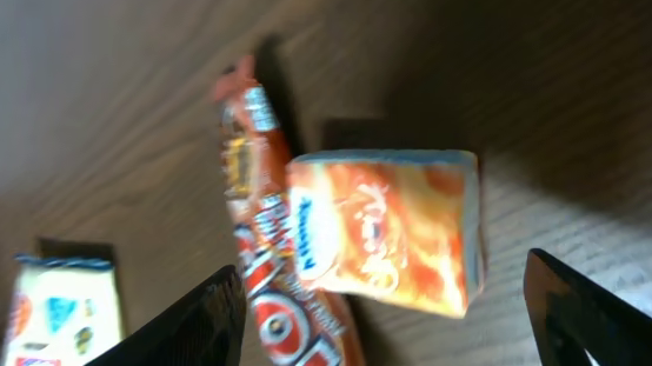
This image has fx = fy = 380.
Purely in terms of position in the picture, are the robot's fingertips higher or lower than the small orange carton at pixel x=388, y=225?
lower

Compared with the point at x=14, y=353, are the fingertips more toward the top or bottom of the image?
top

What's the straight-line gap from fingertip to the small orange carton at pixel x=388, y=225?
4.0 centimeters

